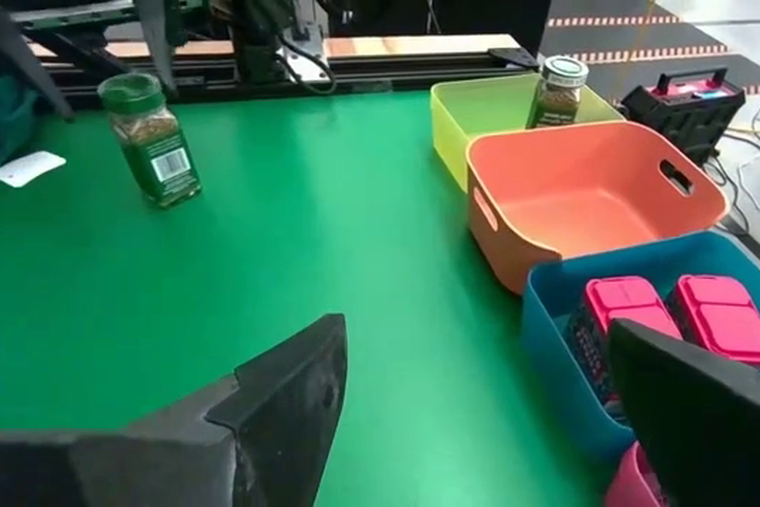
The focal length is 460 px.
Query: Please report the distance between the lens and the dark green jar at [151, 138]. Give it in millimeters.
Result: About 378 mm
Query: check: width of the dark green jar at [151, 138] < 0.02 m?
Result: No
